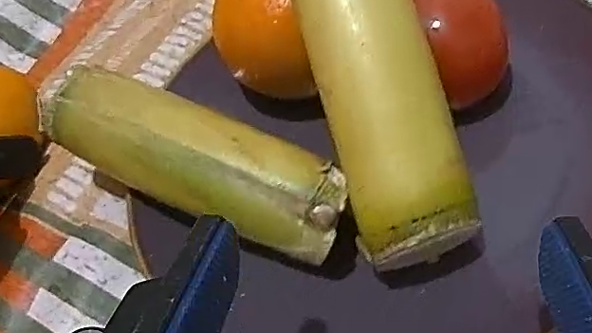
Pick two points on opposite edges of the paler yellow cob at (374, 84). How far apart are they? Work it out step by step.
Real size ≈ 3.5 cm
Edges: (321, 100), (435, 68)
Apparent size = √((435 - 321)² + (100 - 68)²) = 118 px
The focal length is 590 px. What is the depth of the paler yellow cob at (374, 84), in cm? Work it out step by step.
Distance = focal length × real size / apparent size = 590 × 3.5 / 118 = 17.5 cm
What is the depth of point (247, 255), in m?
0.188
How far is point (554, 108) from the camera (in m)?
0.212
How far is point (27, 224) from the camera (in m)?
0.205
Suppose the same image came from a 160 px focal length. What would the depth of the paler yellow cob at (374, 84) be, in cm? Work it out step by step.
Distance = focal length × real size / apparent size = 160 × 3.5 / 118 = 4.7 cm
